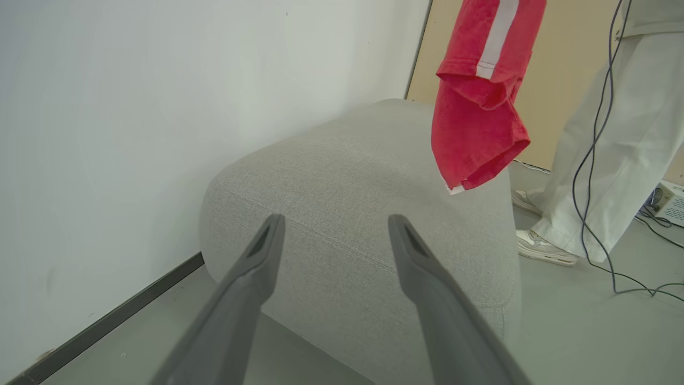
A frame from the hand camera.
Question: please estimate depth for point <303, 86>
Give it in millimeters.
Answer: Approximately 745 mm

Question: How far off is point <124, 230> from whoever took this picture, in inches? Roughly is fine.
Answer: Approximately 18 in

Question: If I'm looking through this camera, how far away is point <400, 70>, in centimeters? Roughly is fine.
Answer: Approximately 144 cm

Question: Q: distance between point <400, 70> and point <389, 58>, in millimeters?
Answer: Approximately 235 mm

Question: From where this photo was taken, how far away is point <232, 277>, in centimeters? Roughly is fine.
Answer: Approximately 7 cm

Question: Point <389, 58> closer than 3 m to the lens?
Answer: Yes

